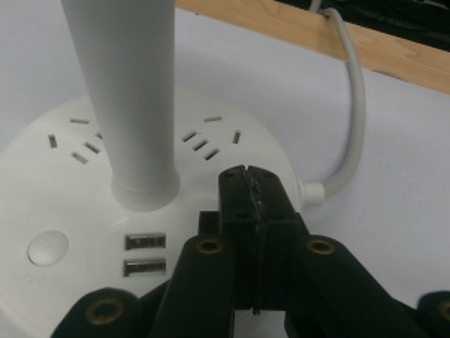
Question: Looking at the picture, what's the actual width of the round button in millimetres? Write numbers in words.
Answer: Twelve millimetres.

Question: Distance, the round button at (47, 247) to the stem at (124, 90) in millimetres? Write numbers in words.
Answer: Sixty millimetres.

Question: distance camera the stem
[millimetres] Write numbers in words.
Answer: Seventy-four millimetres.

